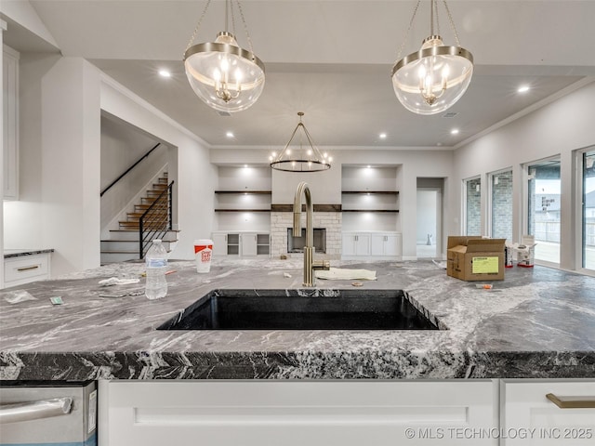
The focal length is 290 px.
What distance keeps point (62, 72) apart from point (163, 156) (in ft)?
14.5

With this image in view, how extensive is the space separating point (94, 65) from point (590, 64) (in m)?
4.83

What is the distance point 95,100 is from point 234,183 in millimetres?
4908

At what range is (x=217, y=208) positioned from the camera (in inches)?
303

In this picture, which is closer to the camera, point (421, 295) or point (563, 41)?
point (421, 295)

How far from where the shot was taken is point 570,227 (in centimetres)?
376

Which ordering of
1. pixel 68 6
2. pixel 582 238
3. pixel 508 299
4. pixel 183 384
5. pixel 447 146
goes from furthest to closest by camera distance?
pixel 447 146 → pixel 582 238 → pixel 68 6 → pixel 508 299 → pixel 183 384

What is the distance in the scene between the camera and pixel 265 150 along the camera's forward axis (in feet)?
23.3

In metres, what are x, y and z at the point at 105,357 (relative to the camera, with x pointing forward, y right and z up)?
(0.63, -0.42, -0.29)

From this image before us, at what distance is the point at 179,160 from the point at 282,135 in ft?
6.94

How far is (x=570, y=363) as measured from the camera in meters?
0.64

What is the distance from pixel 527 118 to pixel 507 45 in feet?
8.76

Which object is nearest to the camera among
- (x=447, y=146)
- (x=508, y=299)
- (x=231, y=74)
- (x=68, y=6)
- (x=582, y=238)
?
(x=508, y=299)

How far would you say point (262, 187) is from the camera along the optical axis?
26.3 feet

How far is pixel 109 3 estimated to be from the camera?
2.44 m

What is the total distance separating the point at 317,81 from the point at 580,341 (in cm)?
362

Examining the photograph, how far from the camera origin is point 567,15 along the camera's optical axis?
238 cm

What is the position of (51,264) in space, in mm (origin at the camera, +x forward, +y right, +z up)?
(2852, -2441, -411)

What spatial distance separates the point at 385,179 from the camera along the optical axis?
796cm

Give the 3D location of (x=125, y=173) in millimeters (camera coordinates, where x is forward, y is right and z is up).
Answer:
(6250, -3732, 1082)

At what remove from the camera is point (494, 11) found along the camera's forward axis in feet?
7.80

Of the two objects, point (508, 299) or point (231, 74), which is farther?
point (231, 74)
